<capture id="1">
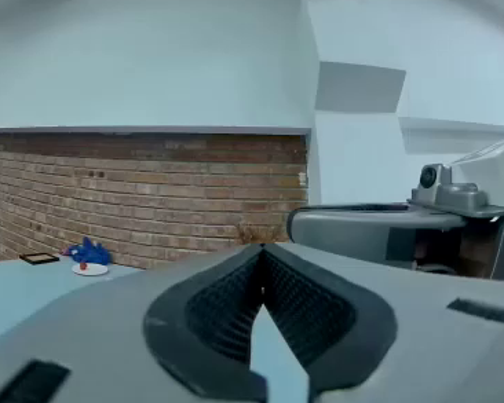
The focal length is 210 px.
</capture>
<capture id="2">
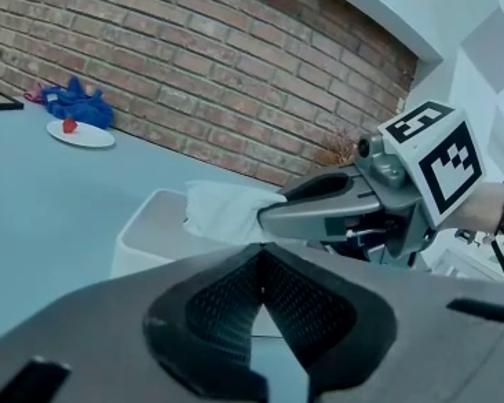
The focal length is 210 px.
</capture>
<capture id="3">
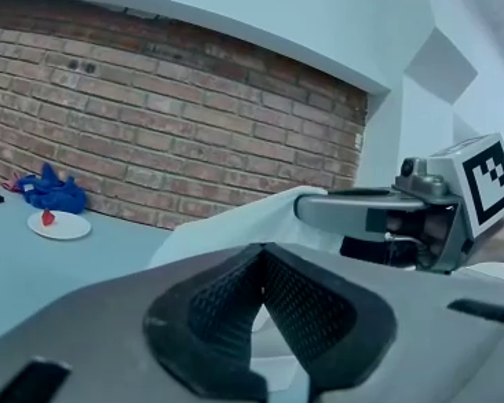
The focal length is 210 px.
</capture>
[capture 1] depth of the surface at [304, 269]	0.094 m
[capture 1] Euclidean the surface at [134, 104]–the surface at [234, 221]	0.739 m
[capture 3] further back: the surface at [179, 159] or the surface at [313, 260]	The surface at [179, 159]
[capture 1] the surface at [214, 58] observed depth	0.857 m
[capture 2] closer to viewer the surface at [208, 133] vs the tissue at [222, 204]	The tissue at [222, 204]
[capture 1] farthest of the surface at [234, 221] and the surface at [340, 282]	The surface at [234, 221]
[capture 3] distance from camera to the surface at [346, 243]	0.182 m
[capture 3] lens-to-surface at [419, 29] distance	0.456 m
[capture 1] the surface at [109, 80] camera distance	0.855 m
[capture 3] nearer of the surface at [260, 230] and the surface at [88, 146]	The surface at [260, 230]
